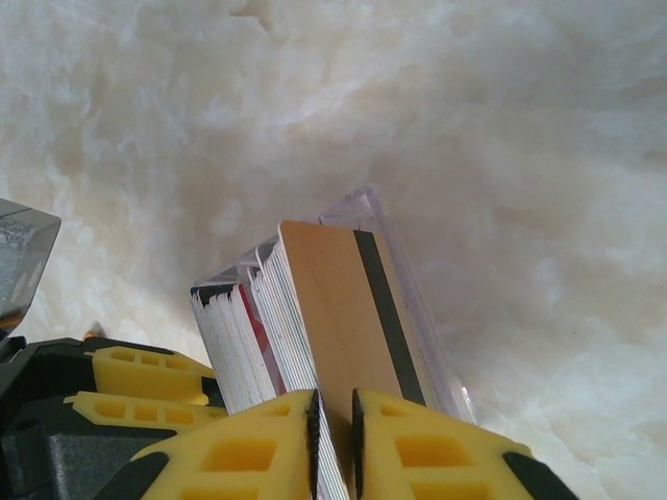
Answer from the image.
The depth of the point at column 296, row 339 is 130 mm.
The point at column 491, row 121 lies at roughly 156 mm from the camera.
The point at column 398, row 417 appears at a camera distance of 75 mm.
The depth of the point at column 588, row 130 is 142 mm.
